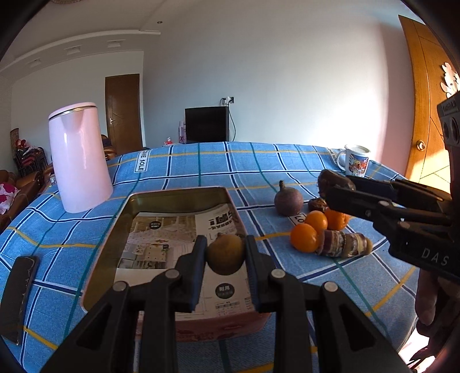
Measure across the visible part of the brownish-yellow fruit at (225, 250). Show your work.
True size ≈ 2.7 cm
Endpoints: (225, 233), (225, 275)
Size in the image = 275 - 233 = 42 px
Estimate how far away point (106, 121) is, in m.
3.13
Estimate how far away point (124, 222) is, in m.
0.21
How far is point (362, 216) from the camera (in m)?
0.09
